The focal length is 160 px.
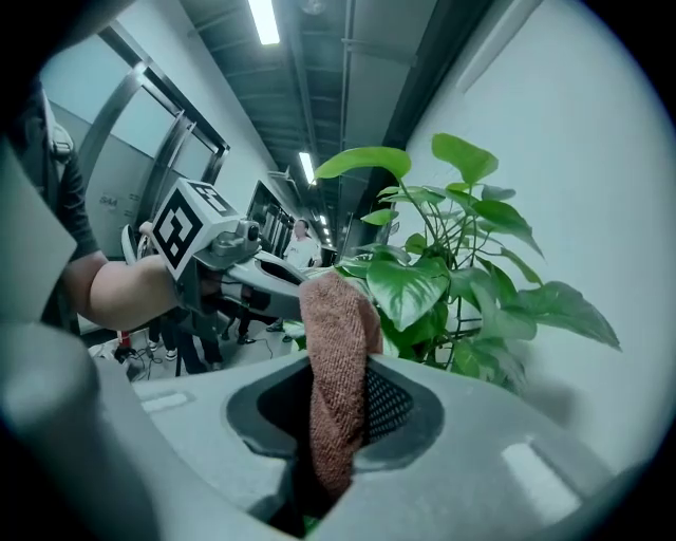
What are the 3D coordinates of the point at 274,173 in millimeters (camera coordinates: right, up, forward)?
(-1469, 2147, 3097)

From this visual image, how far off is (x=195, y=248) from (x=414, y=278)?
217 mm

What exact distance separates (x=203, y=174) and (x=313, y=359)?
9.116ft

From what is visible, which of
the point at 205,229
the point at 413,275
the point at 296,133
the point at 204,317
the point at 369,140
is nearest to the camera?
the point at 205,229

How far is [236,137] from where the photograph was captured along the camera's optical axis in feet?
5.965

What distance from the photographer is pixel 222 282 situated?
0.128 metres

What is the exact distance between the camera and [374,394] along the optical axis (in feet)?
0.239

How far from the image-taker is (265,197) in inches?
129.96

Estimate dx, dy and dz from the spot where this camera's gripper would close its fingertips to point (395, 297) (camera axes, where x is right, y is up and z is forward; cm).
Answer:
(6.4, 2.5, 5.2)

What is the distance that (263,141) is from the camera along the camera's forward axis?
244.7 centimetres

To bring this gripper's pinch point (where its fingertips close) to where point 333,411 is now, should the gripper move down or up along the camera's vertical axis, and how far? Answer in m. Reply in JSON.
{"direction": "down", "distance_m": 0.023}

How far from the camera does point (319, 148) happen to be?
2537 millimetres

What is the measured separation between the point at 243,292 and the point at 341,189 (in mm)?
3679

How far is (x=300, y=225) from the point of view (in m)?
2.349

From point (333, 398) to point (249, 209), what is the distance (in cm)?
359.4

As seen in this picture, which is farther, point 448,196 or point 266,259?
point 448,196

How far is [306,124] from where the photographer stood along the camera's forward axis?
1951 millimetres

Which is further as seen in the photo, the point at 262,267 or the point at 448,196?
the point at 448,196

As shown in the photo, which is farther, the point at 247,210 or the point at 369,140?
the point at 247,210

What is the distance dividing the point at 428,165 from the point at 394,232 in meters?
0.768

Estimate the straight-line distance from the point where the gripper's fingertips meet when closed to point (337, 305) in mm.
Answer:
35

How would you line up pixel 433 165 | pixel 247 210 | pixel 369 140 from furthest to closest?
pixel 247 210 > pixel 369 140 > pixel 433 165

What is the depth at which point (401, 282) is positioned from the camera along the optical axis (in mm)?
172

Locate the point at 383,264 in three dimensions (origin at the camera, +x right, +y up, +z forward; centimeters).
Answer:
(6.0, 0.7, 21.3)

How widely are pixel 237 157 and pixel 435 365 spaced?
329.3 cm

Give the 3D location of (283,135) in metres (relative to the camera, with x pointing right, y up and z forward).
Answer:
(-1.020, 2.431, 2.296)

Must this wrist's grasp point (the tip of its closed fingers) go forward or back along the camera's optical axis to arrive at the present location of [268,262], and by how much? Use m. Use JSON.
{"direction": "forward", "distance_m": 0.073}
